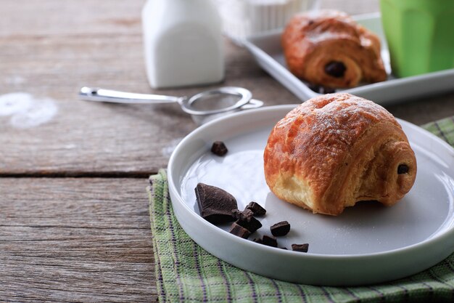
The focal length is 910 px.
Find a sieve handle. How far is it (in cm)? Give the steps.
Position in the image: (125, 97)
Edge pixels: (79, 94), (185, 98)
Span in the image = sqrt((185 - 79)**2 + (98 - 94)**2) = 106 px
Actual span ~ 9.2 cm
Depth = focal length * actual span / span in the image = 910 * 9.2 / 106 = 79.0 cm
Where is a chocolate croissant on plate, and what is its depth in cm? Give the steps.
Position in the image: (339, 155)
Edge pixels: (263, 157), (414, 155)
Span in the image = sqrt((414 - 263)**2 + (157 - 155)**2) = 151 px
Actual span ~ 9.6 cm
Depth = focal length * actual span / span in the image = 910 * 9.6 / 151 = 57.9 cm
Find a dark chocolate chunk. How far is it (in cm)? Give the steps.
Position in the image: (215, 203)
Edge pixels: (196, 187), (233, 220)
Span in the image = sqrt((233 - 196)**2 + (220 - 187)**2) = 50 px
Actual span ~ 3.2 cm
Depth = focal length * actual span / span in the image = 910 * 3.2 / 50 = 58.2 cm
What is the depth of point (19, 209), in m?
0.63
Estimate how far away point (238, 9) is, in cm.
90.0
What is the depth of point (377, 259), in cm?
51.7
